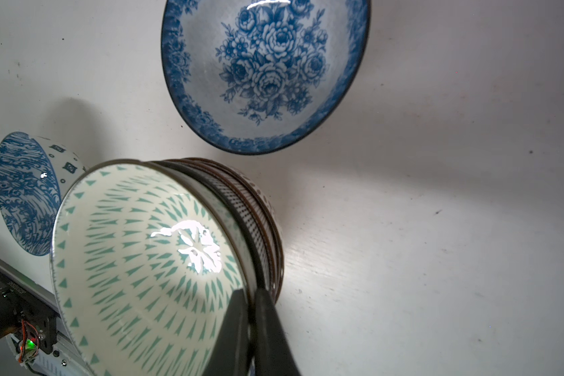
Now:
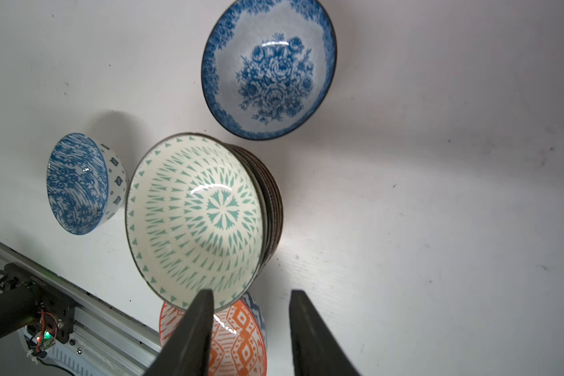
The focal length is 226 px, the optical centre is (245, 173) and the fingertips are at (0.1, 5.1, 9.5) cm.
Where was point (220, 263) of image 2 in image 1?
[192, 323]
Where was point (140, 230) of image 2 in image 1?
[78, 284]
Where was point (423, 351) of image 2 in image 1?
out of view
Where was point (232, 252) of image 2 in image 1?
[210, 309]
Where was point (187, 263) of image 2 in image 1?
[148, 323]
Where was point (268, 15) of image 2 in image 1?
out of view
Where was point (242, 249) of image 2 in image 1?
[222, 308]
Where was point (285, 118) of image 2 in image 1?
[285, 116]
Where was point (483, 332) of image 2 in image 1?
out of view
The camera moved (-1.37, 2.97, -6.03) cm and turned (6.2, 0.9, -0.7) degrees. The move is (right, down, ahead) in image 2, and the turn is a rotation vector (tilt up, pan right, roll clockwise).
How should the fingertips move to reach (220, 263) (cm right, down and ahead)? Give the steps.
Same point in image 1: (192, 323)
Lens distortion: small
With the camera's turn undone = (192, 323) rotated by (-6.2, -0.9, 0.7) degrees = (181, 361)
Shift in y = 361 − 263 = 98 px
Pixels from centre = 361 − 173 = 188 px
Depth = (focal length × move down − pixels from centre × move ahead) ÷ shift = (226 × 2.97 − 188 × (-6.03)) ÷ 98 = (671.22 − (-1133.64)) ÷ 98 = 1804.86 ÷ 98 = 18.4 cm
Right of the camera ≈ -2.1 cm
Down from the camera ≈ 6.8 cm
Offset = (right, down, depth) − fingertips = (-2.1, 6.8, 18.4) − (0.1, 5.1, 9.5) = (-2.2, 1.7, 8.9) cm
Between the fingers? no
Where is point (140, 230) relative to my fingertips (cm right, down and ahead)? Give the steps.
Same point in image 1: (78, 284)
Lens distortion: small
With the camera's turn undone = (78, 284) rotated by (-6.2, -0.9, 0.7) degrees = (60, 316)
Shift in y = 316 − 230 = 86 px
Pixels from centre = 316 − 173 = 143 px
Depth = (focal length × move down − pixels from centre × move ahead) ÷ shift = (226 × 2.97 − 143 × (-6.03)) ÷ 86 = (671.22 − (-862.29)) ÷ 86 = 1533.51 ÷ 86 = 17.8 cm
Right of the camera ≈ -8.3 cm
Down from the camera ≈ 4.2 cm
Offset = (right, down, depth) − fingertips = (-8.3, 4.2, 17.8) − (0.1, 5.1, 9.5) = (-8.4, -0.9, 8.3) cm
Between the fingers? no
